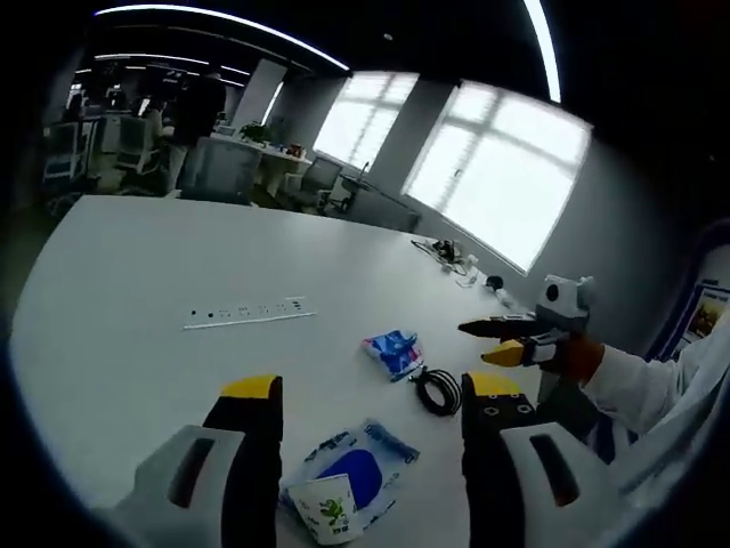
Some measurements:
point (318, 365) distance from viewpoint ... 39.3 centimetres
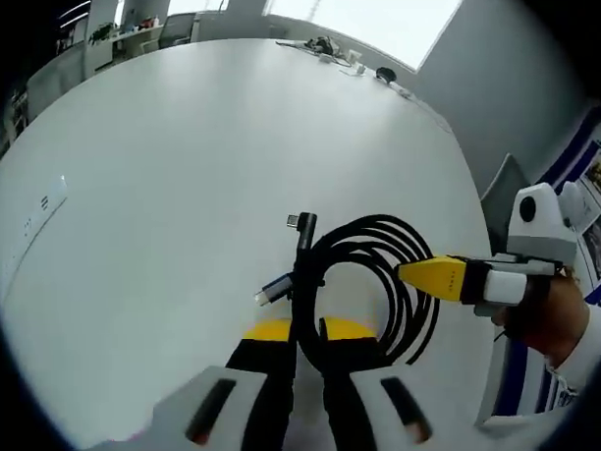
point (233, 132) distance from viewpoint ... 23.0 centimetres
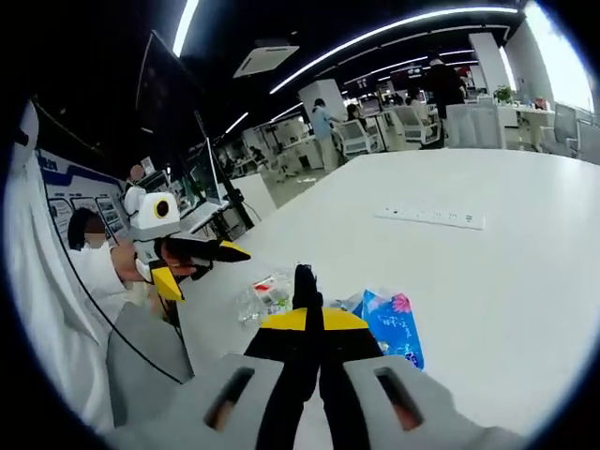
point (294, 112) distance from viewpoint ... 556.6 centimetres
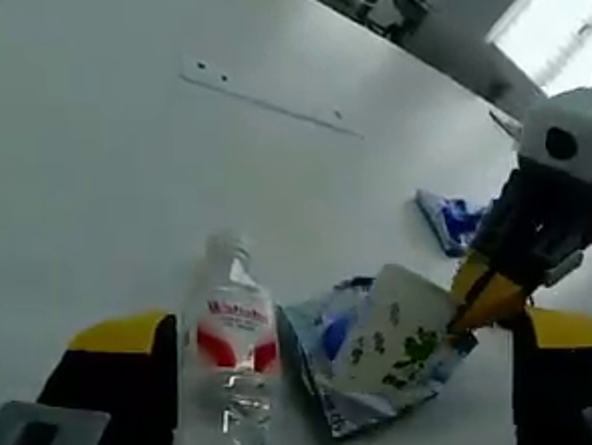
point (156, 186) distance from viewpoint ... 33.2 centimetres
